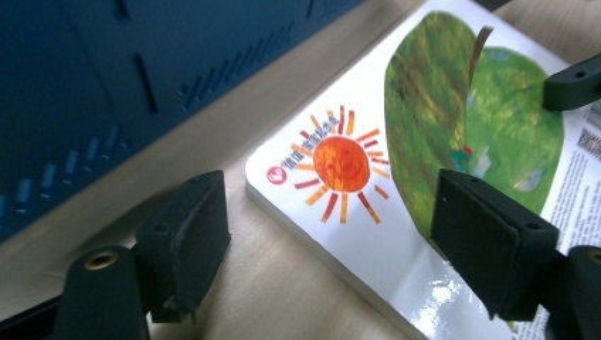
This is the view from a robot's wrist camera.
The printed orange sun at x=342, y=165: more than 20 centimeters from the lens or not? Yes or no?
No
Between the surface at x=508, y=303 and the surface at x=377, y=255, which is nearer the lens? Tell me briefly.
Looks like the surface at x=508, y=303.
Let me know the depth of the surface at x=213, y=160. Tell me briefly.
Looks like 11.7 centimeters.
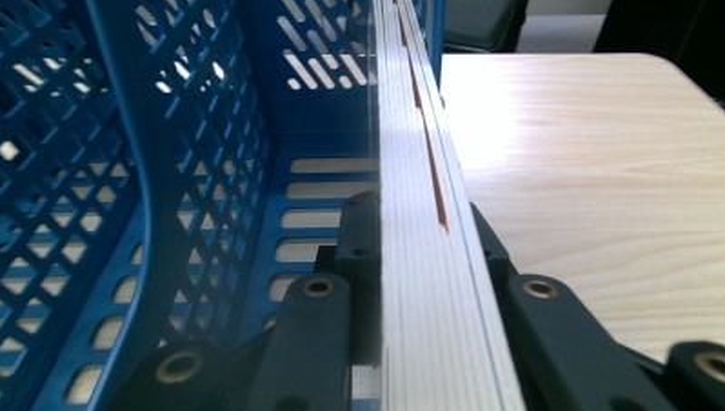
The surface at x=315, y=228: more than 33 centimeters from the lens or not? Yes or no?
No
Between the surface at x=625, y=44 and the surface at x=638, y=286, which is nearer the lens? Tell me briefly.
Looks like the surface at x=638, y=286.
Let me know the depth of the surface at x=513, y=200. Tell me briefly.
Looks like 25.1 centimeters.
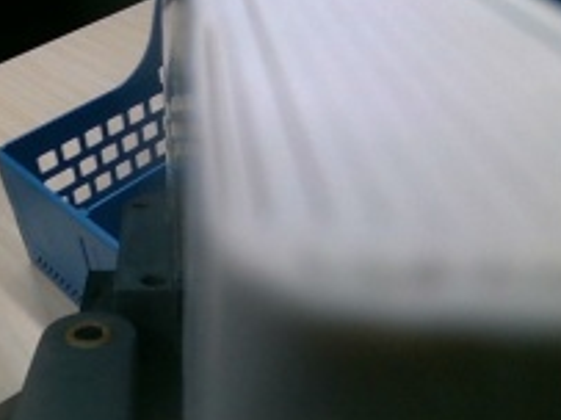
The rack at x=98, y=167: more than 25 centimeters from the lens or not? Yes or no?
Yes
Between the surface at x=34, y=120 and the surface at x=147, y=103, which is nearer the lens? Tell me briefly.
Looks like the surface at x=147, y=103.
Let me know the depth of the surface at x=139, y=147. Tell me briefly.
Looks like 39.6 centimeters.
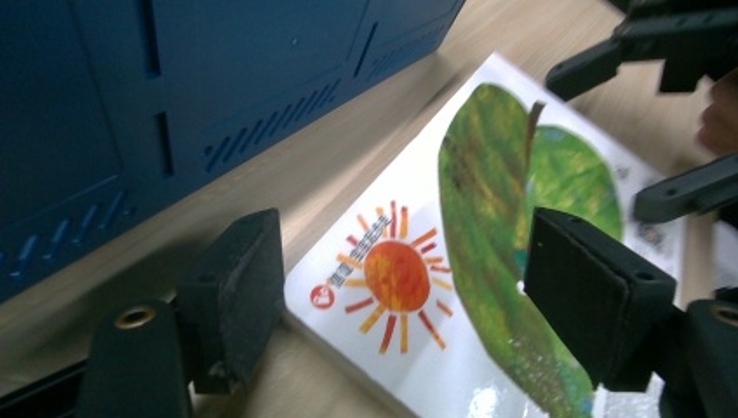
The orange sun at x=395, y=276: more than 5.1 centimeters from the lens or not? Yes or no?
Yes
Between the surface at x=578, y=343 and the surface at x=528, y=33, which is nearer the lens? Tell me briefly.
Looks like the surface at x=578, y=343.
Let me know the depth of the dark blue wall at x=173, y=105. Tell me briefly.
Looks like 8.5 centimeters.
